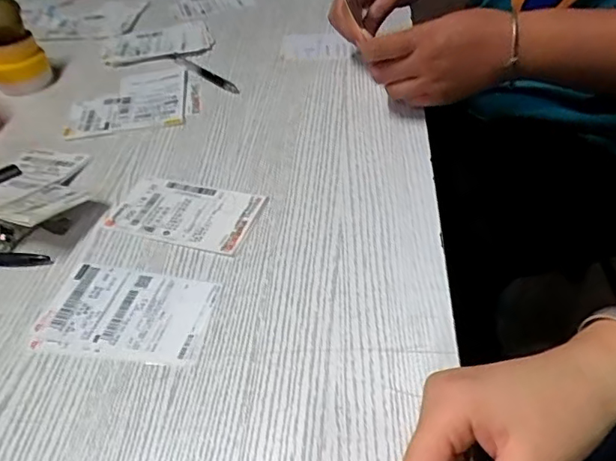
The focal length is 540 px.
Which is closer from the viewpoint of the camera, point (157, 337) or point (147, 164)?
point (157, 337)

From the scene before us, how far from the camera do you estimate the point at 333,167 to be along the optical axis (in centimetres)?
51.6

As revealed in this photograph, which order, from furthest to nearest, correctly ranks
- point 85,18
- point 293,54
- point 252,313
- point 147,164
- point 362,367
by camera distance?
point 85,18 → point 293,54 → point 147,164 → point 252,313 → point 362,367

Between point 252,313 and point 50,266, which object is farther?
point 50,266

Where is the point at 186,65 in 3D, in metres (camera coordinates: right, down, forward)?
(-0.153, -0.207, 0.672)

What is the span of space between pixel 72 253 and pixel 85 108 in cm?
24.2

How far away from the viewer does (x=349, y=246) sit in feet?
1.446

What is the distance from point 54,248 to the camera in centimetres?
46.1

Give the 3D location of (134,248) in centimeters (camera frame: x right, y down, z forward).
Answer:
(-14.7, 1.6, 45.4)

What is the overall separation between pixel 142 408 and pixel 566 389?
252 millimetres

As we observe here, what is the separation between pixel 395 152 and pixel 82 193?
0.298 metres

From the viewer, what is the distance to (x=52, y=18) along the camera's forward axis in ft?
2.620

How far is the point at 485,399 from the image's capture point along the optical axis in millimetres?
243

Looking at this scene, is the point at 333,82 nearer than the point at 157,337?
No

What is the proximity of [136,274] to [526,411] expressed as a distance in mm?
309

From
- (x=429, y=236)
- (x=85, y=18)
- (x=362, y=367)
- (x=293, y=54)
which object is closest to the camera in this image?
(x=362, y=367)

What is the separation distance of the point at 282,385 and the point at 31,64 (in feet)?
1.719

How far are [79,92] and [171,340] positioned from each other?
0.394m

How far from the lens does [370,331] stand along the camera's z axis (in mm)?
379

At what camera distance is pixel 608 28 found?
47.1cm

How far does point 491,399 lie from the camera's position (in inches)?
9.57

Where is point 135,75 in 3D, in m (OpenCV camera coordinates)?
(-0.214, -0.192, 0.665)

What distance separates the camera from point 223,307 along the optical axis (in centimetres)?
40.6
